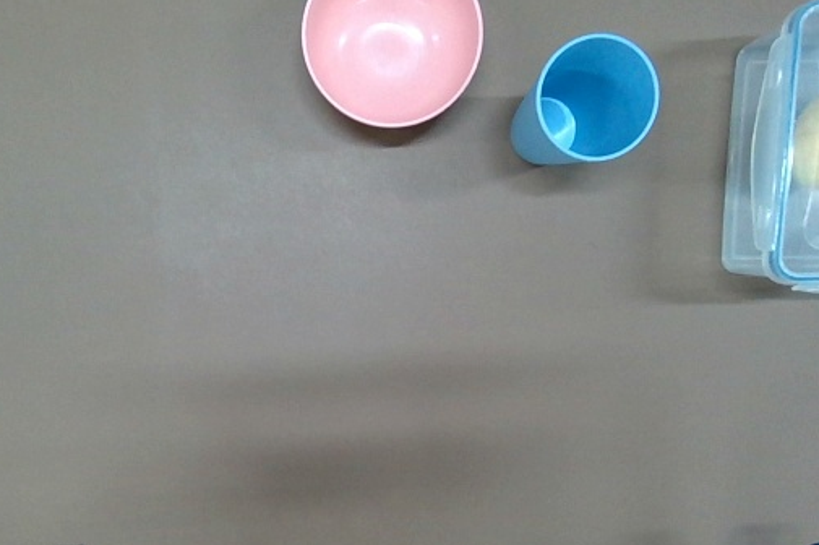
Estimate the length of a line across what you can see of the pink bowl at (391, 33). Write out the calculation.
True size ≈ 13.5 cm
Opposite edges: (302, 36), (482, 36)
Size in pixels = 482 − 302 = 180 px
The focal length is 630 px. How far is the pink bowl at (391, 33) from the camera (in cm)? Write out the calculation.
Depth = focal length × true size ÷ size in pixels = 630 × 13.5 ÷ 180 = 47.2 cm
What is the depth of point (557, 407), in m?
0.552
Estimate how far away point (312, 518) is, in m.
0.565
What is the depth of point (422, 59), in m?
0.504
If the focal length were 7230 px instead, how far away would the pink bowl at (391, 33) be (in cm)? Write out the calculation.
Depth = focal length × true size ÷ size in pixels = 7230 × 13.5 ÷ 180 = 542.2 cm
